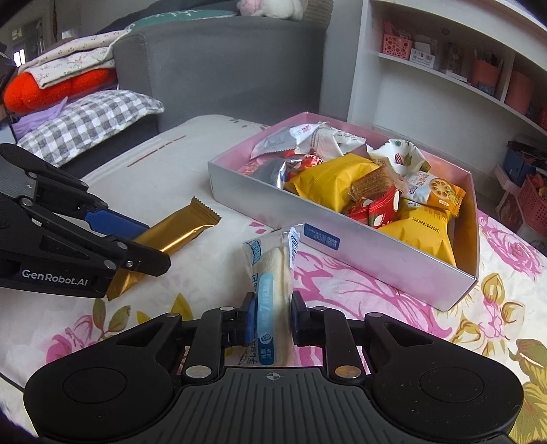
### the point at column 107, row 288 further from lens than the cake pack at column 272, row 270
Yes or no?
No

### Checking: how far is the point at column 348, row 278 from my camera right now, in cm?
Its depth is about 19.2 centimeters.

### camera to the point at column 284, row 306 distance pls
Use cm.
12.1 centimeters, roughly.

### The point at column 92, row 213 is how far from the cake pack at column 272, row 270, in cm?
Somewhere around 13.0 centimeters.

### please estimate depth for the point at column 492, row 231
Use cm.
The camera is 23.9 centimeters from the point at column 492, row 231.

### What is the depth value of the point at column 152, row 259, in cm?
The point at column 152, row 259 sits about 15.2 centimeters away.

